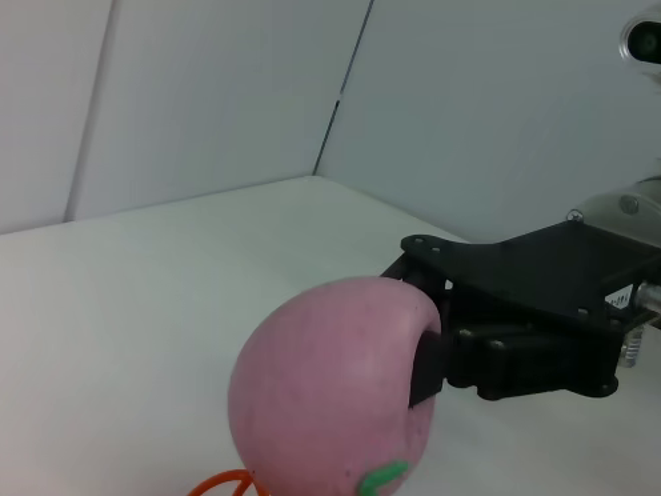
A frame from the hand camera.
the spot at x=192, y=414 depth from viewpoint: 40.9 cm
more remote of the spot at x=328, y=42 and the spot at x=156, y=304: The spot at x=328, y=42
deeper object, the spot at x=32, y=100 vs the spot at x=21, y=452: The spot at x=32, y=100
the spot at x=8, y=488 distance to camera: 32.5 cm
